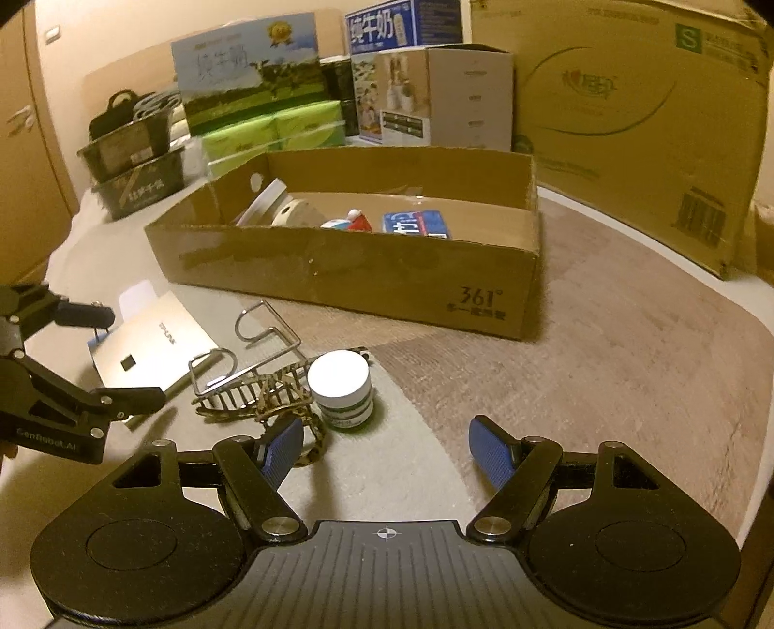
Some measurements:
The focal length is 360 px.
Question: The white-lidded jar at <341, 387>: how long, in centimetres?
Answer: Probably 4.1 centimetres.

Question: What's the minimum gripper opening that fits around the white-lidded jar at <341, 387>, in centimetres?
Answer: About 2.9 centimetres, judging by the image.

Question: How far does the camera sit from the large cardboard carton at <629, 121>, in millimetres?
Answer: It's 268 millimetres away.

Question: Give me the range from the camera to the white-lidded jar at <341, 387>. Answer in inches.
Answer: It's 6.7 inches away.

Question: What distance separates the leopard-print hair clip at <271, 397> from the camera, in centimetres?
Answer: Depth: 18.4 centimetres.

